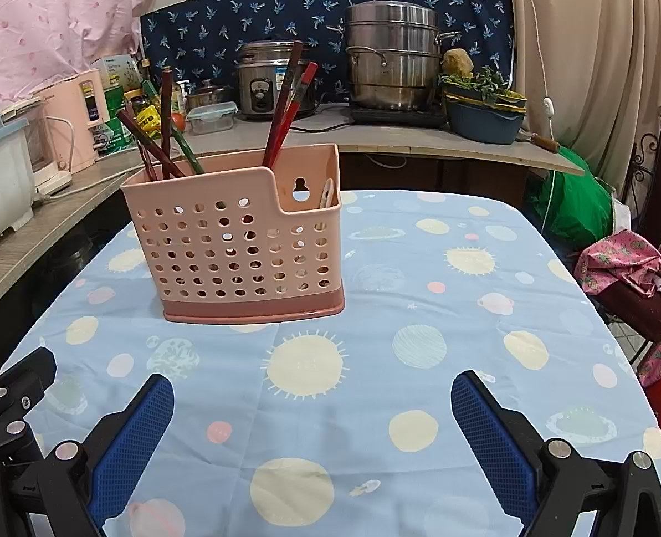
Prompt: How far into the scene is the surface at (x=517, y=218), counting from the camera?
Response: Estimated at 496mm.

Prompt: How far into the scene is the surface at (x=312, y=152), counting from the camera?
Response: Estimated at 294mm.

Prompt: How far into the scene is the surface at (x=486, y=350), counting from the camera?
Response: Estimated at 271mm.

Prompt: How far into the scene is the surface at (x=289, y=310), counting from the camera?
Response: Estimated at 315mm.

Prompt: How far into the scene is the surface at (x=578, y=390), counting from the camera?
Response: Estimated at 224mm.

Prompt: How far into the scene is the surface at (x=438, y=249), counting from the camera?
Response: Estimated at 410mm.

